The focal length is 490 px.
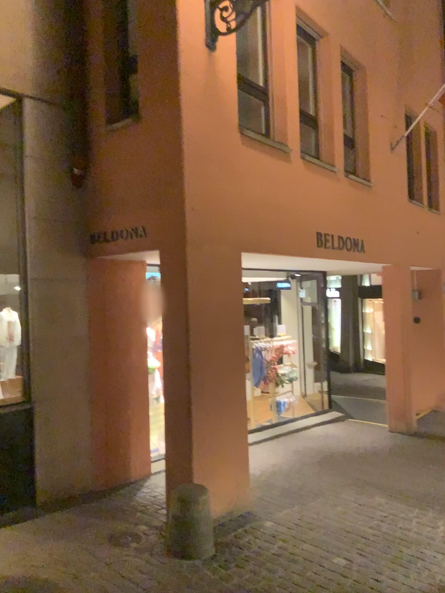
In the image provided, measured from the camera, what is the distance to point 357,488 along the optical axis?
4590 millimetres

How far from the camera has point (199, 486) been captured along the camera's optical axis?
346cm

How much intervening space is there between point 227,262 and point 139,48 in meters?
1.80

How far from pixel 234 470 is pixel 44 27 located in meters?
4.03

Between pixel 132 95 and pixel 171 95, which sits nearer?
pixel 171 95

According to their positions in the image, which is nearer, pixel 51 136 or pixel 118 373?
pixel 51 136

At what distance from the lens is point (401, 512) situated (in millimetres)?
4117

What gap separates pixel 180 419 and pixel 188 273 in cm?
110

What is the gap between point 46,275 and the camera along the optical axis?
4.18 m

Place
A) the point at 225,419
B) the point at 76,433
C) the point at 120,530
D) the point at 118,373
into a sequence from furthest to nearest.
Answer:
the point at 118,373, the point at 76,433, the point at 225,419, the point at 120,530

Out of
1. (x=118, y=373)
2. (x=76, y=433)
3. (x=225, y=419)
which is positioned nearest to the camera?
(x=225, y=419)

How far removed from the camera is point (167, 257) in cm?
374

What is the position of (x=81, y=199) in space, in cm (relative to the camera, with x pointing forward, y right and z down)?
(433, -123, -80)

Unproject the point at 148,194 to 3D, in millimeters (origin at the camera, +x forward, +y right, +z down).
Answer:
(3793, -562, -733)

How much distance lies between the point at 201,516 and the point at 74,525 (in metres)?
1.03

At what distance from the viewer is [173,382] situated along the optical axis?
3701mm

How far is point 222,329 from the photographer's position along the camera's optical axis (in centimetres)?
409

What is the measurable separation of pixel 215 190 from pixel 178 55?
1.05 m

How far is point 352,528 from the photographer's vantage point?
3.79 meters

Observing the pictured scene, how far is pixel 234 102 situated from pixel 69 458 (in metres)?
3.44

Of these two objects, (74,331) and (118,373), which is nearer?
(74,331)

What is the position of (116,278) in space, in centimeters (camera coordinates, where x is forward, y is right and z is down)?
(473, -101, -12)

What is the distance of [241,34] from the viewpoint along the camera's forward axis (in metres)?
4.50
